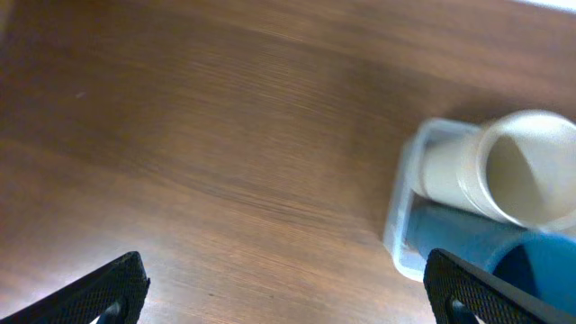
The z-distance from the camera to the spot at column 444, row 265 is 8.5 cm.
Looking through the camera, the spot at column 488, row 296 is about 6.7 cm away.
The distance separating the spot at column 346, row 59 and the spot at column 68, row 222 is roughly 50.9 cm.
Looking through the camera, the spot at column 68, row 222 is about 46.2 cm away.
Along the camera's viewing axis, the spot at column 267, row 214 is 44.2 cm out.
